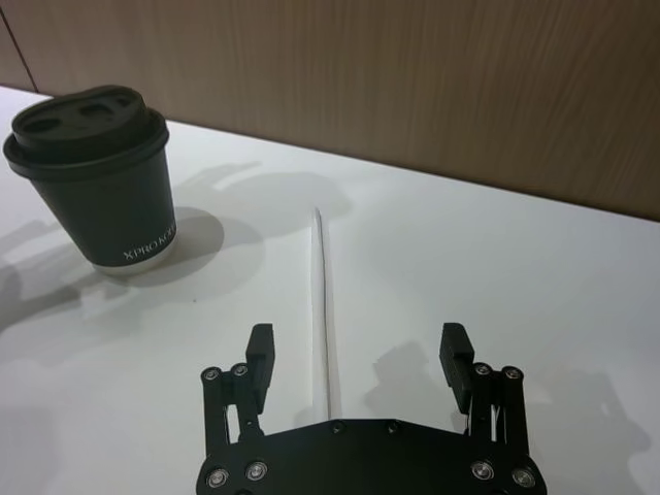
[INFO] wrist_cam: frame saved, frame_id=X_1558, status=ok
Has the spot at pixel <593, 392> got more than 6.6 inches of space between it and the camera? True or false? Answer: true
Next, the distance between the straw located at <321, 290> and the spot at pixel <570, 172>. Answer in inches. Tell me briefly. Answer: ~9.6 inches
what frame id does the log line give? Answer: X_1558
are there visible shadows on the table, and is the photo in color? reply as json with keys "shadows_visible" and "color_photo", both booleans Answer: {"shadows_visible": true, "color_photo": true}
Can you tell how far the straw located at <321, 290> is from the camera? Answer in inches. Tell me briefly. Answer: 10.9 inches from the camera.
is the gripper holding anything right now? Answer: no, its jaws are open and there's nothing gripped between them.
In this picture, how far from the camera is the spot at pixel <120, 159>? Answer in inches. Tell me briefly. Answer: 8.8 inches, roughly.
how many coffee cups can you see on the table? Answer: just one
